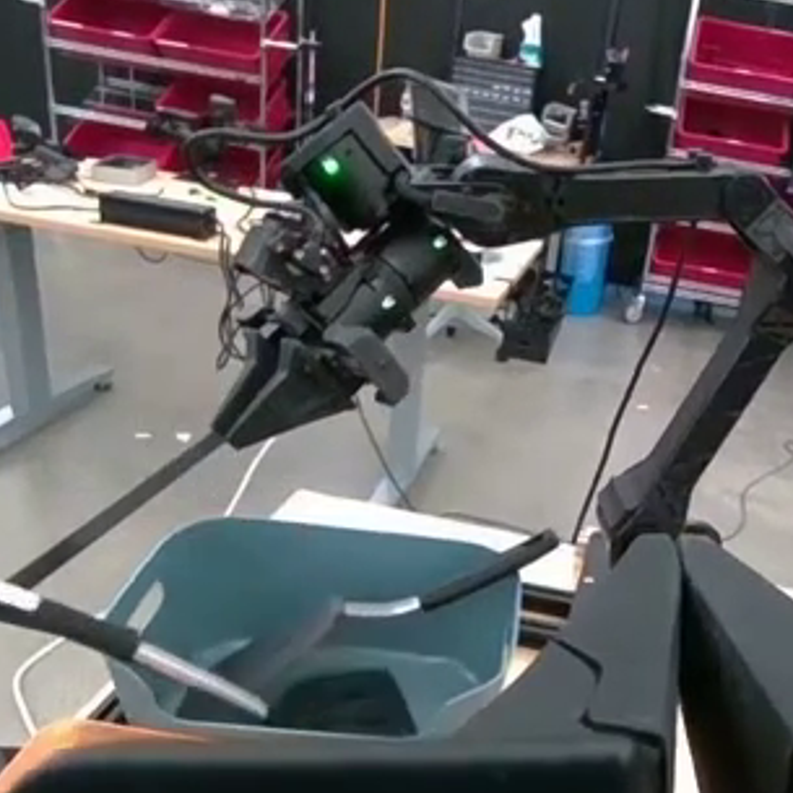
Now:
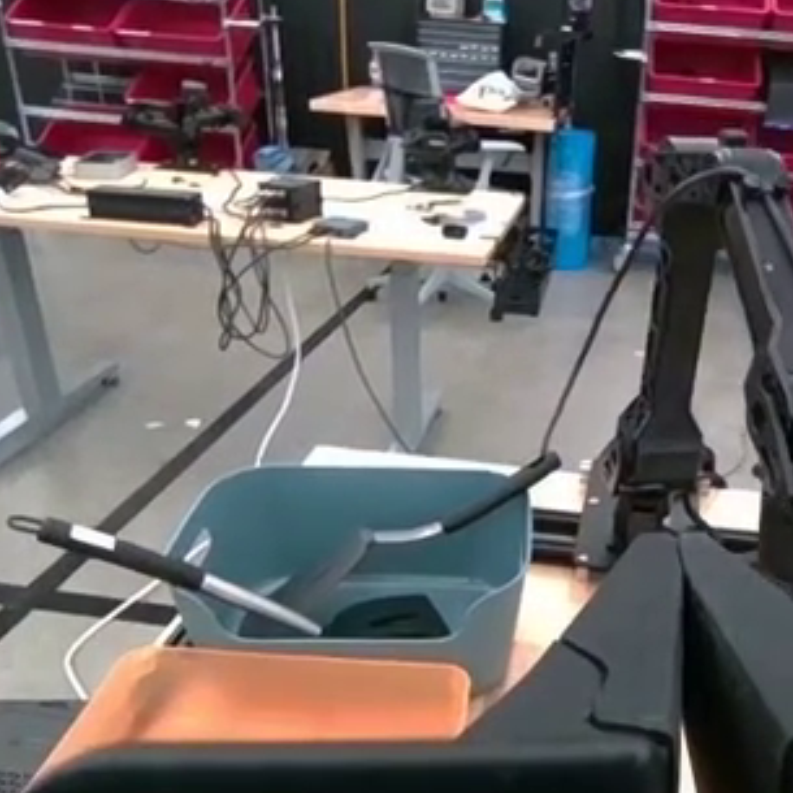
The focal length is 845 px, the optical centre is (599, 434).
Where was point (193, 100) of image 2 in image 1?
[220, 114]
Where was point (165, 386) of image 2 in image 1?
[158, 396]
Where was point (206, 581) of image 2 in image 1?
[141, 652]
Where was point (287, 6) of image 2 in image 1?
[326, 32]
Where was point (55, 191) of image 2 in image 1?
[69, 191]
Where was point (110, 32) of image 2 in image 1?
[149, 41]
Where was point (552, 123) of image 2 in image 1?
[577, 170]
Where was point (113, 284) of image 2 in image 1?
[120, 288]
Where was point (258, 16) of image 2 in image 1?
[297, 39]
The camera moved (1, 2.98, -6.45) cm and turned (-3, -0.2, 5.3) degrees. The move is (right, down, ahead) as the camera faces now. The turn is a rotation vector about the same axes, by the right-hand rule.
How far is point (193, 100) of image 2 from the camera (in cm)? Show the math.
In image 1: (220, 114)
Lens distortion: small
With the camera's turn undone = (220, 114) rotated by (3, 0.2, -5.3) degrees = (185, 100)
Shift in x = 185 − 193 = -8 px, too small to triangulate
Estimated depth ≈ 255.0 cm
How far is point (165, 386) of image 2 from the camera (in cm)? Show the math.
In image 1: (158, 396)
Lens distortion: small
With the camera's turn undone = (158, 396) rotated by (3, 0.2, -5.3) degrees = (157, 393)
Shift in x = 157 − 165 = -8 px, too small to triangulate
Estimated depth ≈ 303.4 cm
